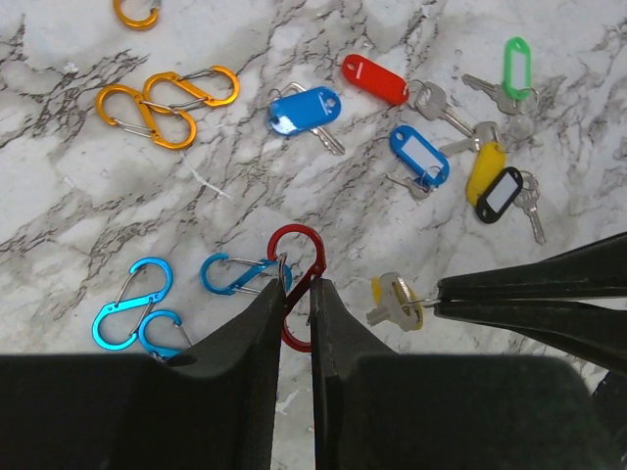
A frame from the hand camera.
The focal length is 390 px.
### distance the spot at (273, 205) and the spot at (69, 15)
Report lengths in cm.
14 cm

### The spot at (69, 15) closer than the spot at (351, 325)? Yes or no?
No

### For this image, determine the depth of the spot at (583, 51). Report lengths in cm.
31 cm

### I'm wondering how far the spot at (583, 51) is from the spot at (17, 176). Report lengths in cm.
40 cm

